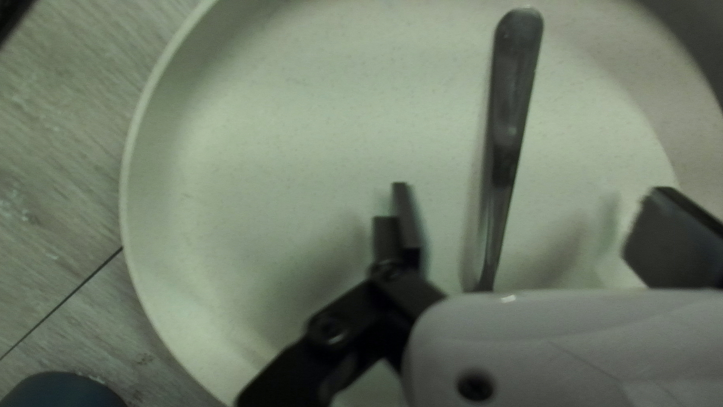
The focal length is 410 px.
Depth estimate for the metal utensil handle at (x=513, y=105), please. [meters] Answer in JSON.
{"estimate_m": 0.145}
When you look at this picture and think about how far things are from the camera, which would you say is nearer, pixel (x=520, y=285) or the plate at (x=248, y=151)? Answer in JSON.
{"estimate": "plate at (x=248, y=151)"}
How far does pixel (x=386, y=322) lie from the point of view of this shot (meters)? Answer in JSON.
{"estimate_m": 0.101}
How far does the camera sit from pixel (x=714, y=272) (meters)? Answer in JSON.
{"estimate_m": 0.114}
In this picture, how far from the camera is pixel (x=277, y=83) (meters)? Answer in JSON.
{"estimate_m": 0.140}
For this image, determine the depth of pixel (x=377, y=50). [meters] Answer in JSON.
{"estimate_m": 0.135}
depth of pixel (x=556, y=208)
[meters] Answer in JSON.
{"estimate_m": 0.165}
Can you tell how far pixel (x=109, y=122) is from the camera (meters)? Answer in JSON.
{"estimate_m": 0.150}
